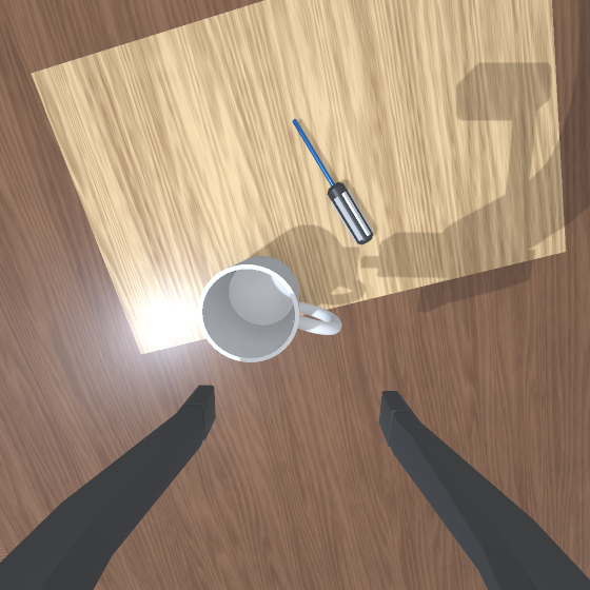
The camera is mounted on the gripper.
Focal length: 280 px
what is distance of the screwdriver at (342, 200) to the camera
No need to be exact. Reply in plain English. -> The camera is 23 centimetres from the screwdriver at (342, 200).
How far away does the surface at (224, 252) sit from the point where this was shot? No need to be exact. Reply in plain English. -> 26 centimetres.
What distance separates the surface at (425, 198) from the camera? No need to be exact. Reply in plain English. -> It's about 25 centimetres away.
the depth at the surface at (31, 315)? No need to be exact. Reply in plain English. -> About 27 centimetres.
